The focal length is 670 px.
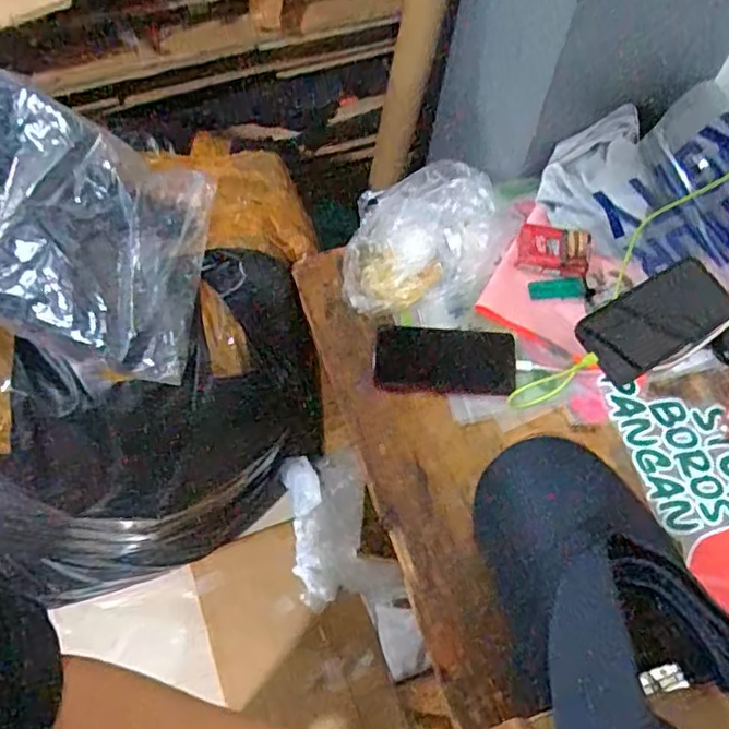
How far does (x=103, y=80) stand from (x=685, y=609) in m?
1.041

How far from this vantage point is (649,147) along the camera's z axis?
812mm

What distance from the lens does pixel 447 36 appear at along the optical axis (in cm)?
105.0

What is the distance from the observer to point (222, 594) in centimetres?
131.8

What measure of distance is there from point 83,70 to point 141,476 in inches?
24.37

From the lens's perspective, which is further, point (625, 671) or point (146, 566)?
point (146, 566)

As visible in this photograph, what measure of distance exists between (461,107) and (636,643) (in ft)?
2.994

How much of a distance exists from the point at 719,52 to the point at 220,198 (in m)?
0.612

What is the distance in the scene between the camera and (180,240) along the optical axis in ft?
2.298

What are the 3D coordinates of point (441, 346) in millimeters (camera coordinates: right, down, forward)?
(85, -20, 743)

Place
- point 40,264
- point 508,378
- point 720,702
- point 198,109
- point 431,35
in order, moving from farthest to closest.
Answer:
point 198,109, point 431,35, point 508,378, point 40,264, point 720,702

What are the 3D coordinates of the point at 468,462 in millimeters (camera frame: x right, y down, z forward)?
(107, 101, 690)

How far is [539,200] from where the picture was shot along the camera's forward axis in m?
0.833

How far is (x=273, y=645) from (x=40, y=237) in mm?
941

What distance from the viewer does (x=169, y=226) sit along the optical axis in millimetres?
696

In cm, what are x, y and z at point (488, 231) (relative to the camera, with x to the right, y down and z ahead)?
(13.5, -14.5, 73.0)

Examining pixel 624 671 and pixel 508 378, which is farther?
pixel 508 378

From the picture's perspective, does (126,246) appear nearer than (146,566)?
Yes

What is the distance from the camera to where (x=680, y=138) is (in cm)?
79.7

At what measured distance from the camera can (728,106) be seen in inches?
30.52

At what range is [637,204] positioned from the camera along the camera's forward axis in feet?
2.686

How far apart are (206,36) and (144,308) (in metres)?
0.539

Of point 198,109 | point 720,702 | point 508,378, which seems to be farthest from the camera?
point 198,109
